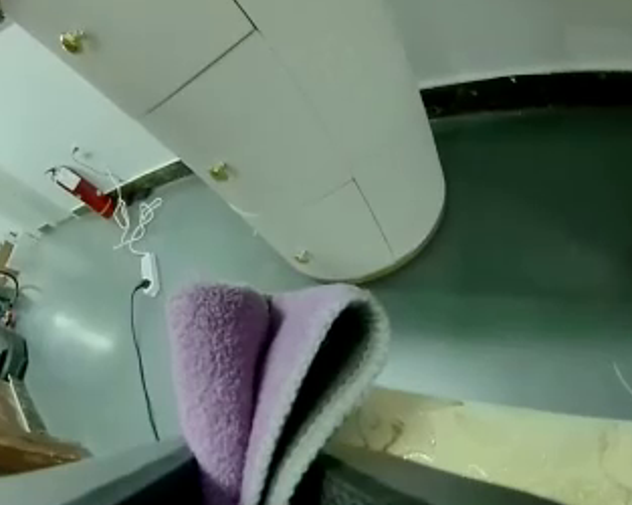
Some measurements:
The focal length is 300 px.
- closer to viewer the spot at (x=120, y=140) vs the spot at (x=23, y=239): the spot at (x=120, y=140)
- distance from camera to the spot at (x=180, y=279): 95.8 cm
- direct distance the spot at (x=120, y=140)–the spot at (x=301, y=156): 124.9 cm
- estimated depth of the spot at (x=301, y=156): 37.0 cm
- distance the spot at (x=523, y=217) to the spot at (x=336, y=61): 46.1 cm
- real distance the spot at (x=23, y=239) to the spot at (x=180, y=279): 446.1 cm
- the spot at (x=336, y=61) z-depth: 30.5 cm
